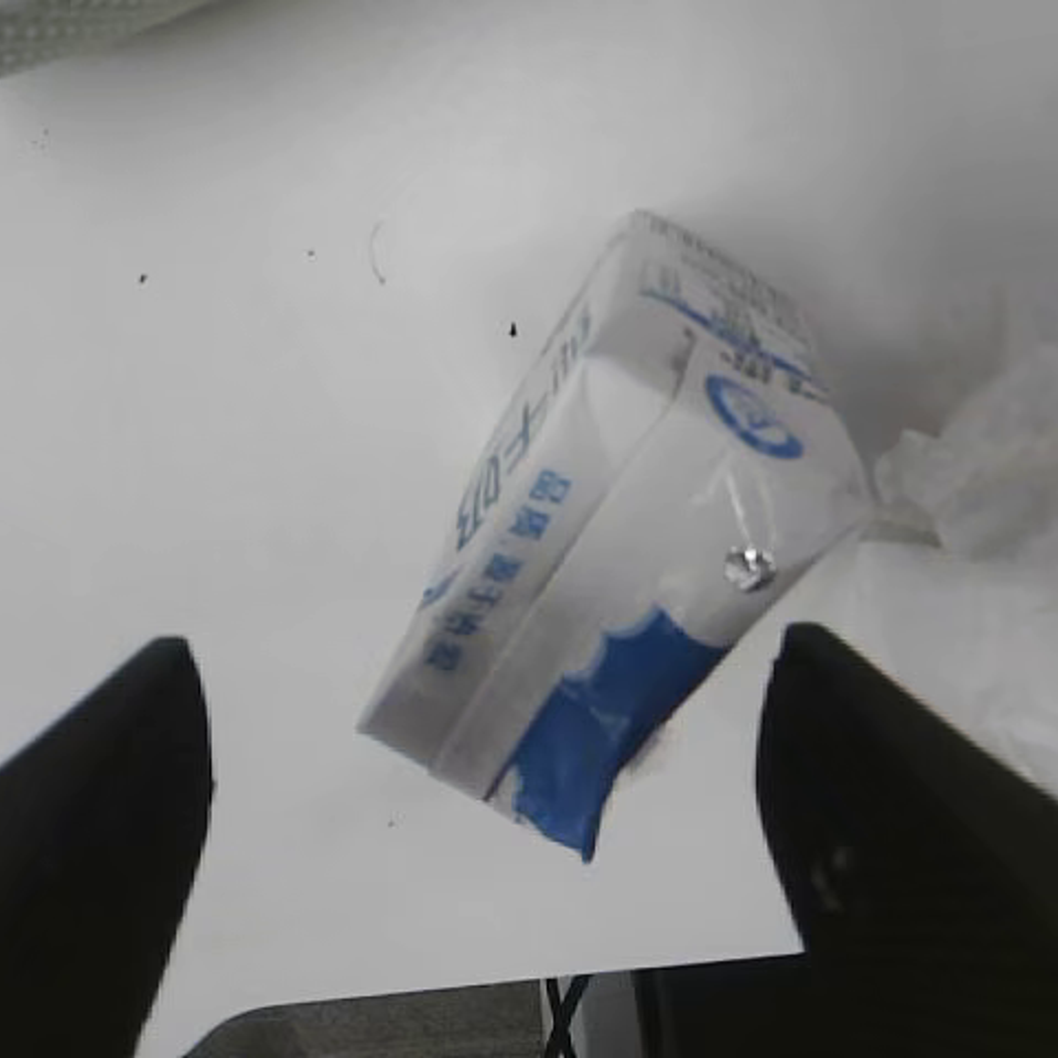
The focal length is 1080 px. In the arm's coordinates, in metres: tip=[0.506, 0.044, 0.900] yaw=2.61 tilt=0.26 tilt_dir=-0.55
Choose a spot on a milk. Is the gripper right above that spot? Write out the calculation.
Milk: at (629, 530)
Going straight down, the gripper lands at: (520, 637)
Error right in the image ≈ 0.013 m
Error up in the image ≈ 0.017 m
Image right, in the arm's axes = (cos(yaw), sin(yaw)) = (cos(2.61), sin(2.61)) = (-0.862, 0.507)
Image up, in the arm's axes = (-sin(yaw), cos(yaw)) = (-0.507, -0.862)
Move = error right * image right + error up * image up = 0.013 * (-0.862, 0.507) + 0.017 * (-0.507, -0.862) = (-0.020, -0.008) m
Goal = tip + move = (0.506, 0.044) + (-0.020, -0.008) = (0.486, 0.036) m
Length of the move = sqrt((-0.020)^2 + (-0.008)^2) = 0.022 m
Lined up (within 0.02 m)? 0.022 >= 0.02, so no
